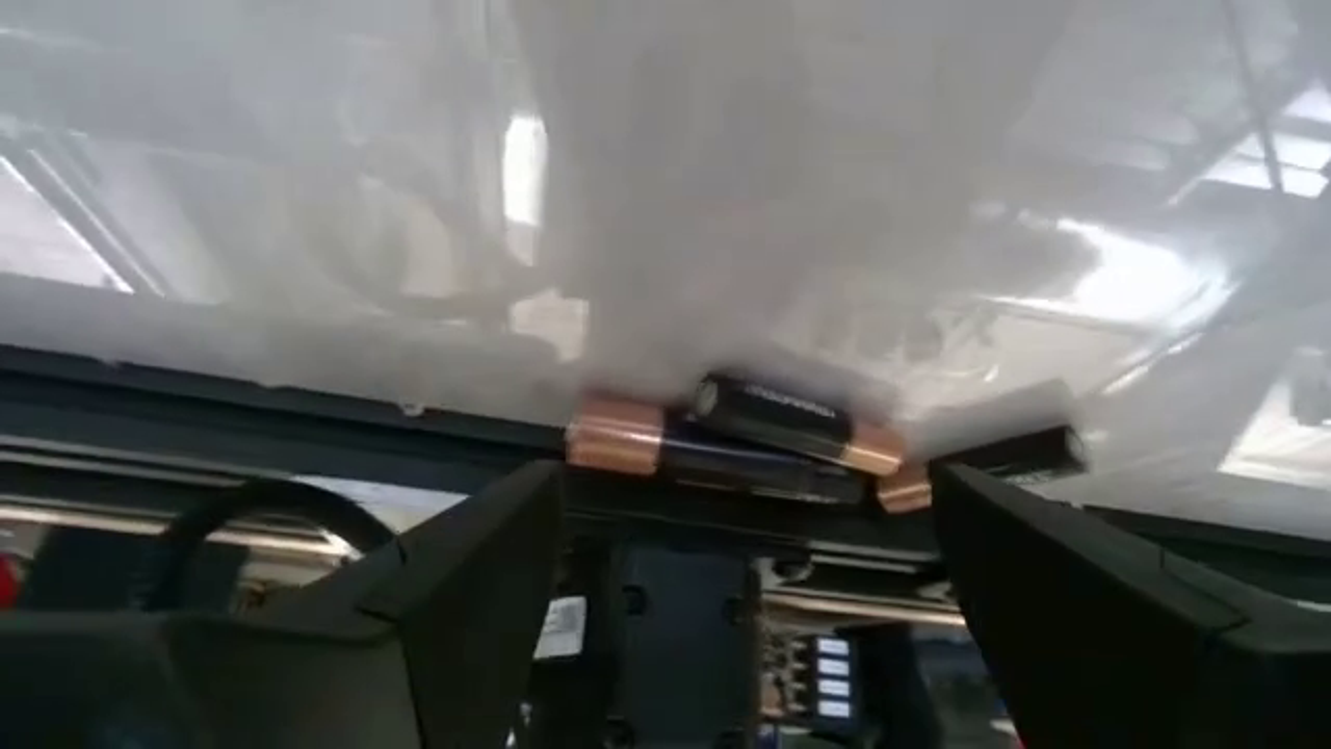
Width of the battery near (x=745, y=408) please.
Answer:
Looks like 0.010 m.
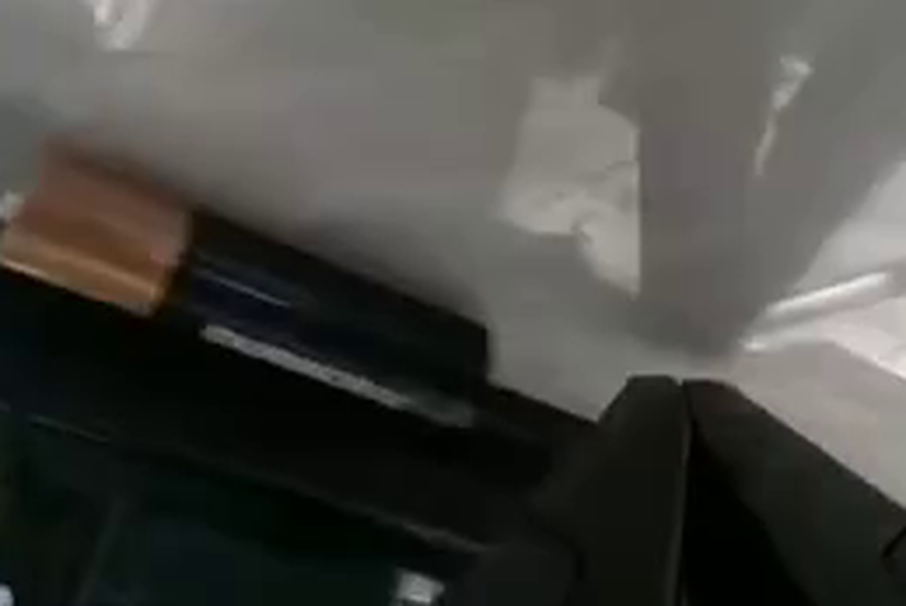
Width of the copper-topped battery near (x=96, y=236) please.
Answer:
Looks like 0.014 m.
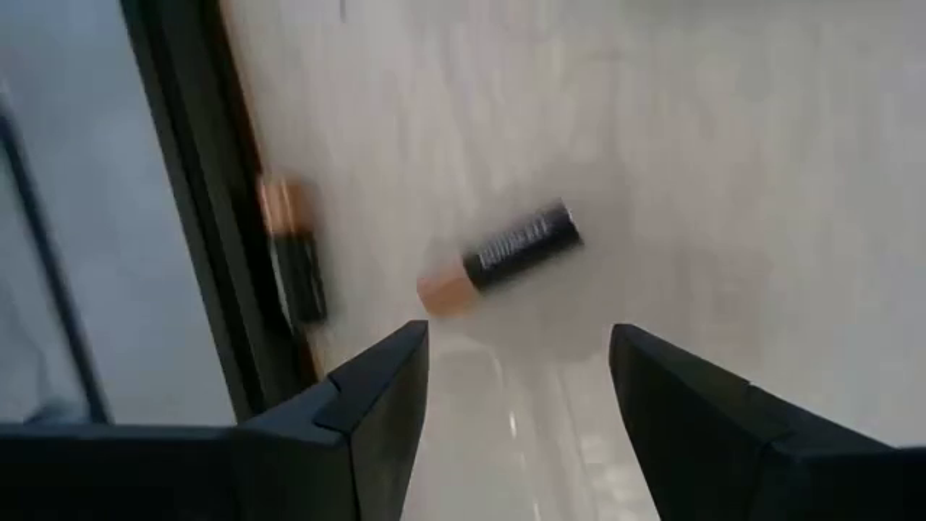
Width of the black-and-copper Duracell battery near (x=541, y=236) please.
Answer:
Looks like 0.012 m.
